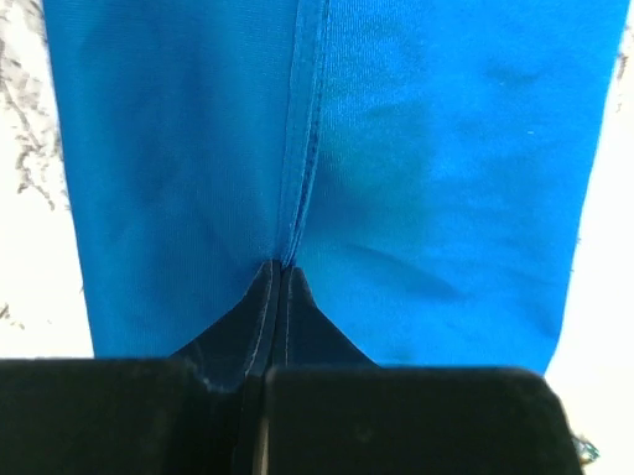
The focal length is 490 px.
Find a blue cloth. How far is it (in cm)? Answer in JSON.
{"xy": [353, 98], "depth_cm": 14.4}
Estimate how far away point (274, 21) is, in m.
0.136
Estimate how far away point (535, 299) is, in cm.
17.8
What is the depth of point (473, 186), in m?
0.158
